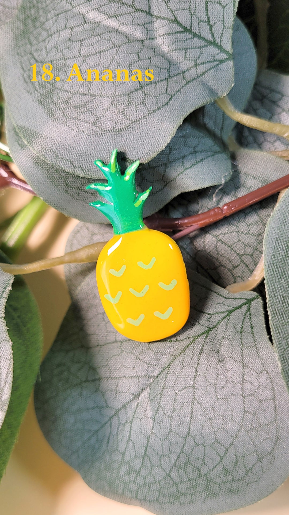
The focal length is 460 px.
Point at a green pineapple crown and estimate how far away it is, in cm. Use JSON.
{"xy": [120, 197], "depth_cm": 9.3}
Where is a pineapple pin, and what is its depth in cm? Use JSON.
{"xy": [137, 263], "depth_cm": 9.5}
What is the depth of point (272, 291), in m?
0.079
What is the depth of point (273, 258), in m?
0.078
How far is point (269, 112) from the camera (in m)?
0.111
